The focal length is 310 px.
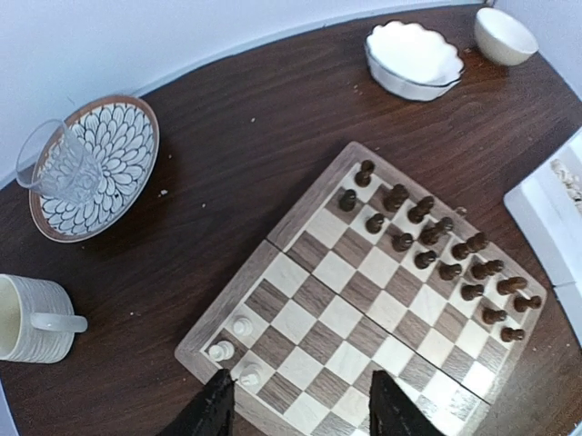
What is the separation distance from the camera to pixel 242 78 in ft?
1.264

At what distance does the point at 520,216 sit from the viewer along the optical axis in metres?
0.305

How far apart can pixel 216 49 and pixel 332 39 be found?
0.179 meters

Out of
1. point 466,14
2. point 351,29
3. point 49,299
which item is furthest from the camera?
point 466,14

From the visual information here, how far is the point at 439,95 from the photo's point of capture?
1.188 ft

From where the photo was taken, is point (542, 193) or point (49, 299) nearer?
point (49, 299)

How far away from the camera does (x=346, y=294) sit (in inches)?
10.64

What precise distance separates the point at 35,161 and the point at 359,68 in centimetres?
42.9

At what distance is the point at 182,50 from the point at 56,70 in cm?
18.8

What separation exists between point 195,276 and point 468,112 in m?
0.413

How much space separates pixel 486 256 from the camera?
28.0 cm

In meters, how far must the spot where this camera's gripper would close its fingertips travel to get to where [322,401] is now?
0.181

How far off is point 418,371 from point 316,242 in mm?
155

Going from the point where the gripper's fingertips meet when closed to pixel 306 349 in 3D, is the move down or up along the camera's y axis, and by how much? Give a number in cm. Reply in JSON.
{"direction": "down", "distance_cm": 5.5}

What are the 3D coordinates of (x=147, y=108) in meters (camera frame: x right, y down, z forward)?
(-0.186, -0.146, 0.326)

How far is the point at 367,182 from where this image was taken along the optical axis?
11.78 inches

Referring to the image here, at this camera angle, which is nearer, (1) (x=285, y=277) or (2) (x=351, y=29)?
(1) (x=285, y=277)

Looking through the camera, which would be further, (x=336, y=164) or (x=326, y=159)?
(x=326, y=159)

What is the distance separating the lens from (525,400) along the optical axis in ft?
0.821

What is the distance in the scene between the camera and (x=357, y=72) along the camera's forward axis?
1.269 feet

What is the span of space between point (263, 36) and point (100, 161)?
30.6cm

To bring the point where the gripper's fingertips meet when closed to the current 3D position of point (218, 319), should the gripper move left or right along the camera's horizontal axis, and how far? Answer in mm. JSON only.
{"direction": "left", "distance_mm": 75}

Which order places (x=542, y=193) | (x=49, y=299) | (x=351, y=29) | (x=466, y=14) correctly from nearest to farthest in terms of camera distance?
1. (x=49, y=299)
2. (x=542, y=193)
3. (x=351, y=29)
4. (x=466, y=14)

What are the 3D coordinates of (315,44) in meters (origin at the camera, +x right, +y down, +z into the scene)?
(0.023, -0.277, 0.407)

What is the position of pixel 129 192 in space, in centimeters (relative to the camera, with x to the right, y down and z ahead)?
(-19.9, -4.1, 32.0)

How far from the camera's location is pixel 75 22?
9.83 inches

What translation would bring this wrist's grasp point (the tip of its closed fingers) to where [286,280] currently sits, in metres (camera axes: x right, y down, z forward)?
(-0.013, -0.005, 0.182)
